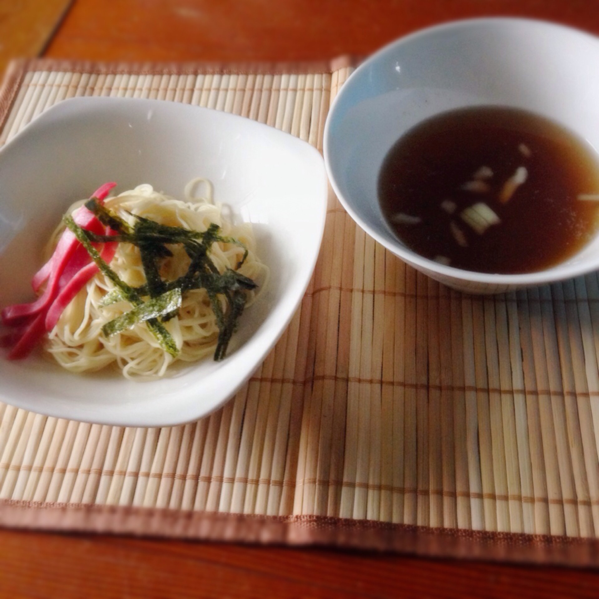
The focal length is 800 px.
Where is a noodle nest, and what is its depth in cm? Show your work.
Pixel: (126, 263)
Edge pixels: (78, 371), (225, 209)
Span in the image = √((225 - 78)² + (371 - 209)²) = 219 px
Actual span ≈ 11.1 cm
Depth = focal length × actual span / span in the image = 800 × 11.1 / 219 = 40.5 cm
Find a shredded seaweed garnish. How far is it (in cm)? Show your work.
Pixel: (167, 290)
Edge pixels: (65, 221), (241, 313)
Span in the image = √((241 - 65)² + (313 - 221)²) = 199 px
Actual span ≈ 9.9 cm
Depth = focal length × actual span / span in the image = 800 × 9.9 / 199 = 39.8 cm
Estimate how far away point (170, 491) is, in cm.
37.2
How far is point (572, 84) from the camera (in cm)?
43.1
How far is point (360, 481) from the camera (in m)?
0.37
